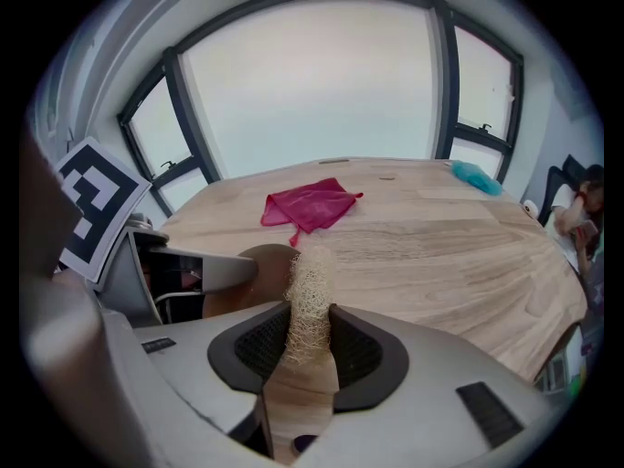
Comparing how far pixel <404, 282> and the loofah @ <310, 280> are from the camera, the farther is pixel <404, 282>.
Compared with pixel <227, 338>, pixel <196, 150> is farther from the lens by 0.63 m.
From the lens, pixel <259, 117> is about 0.64 m away.
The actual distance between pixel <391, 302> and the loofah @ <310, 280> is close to 0.10 m.
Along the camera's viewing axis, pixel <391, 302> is 0.13 m out.
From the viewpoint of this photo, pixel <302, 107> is 0.61 m away.
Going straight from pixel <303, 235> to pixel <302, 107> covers 0.80 m.
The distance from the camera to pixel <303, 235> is 0.22 m.
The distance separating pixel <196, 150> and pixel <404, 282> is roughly 1.20 m.
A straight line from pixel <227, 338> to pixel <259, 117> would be 0.98 m long.
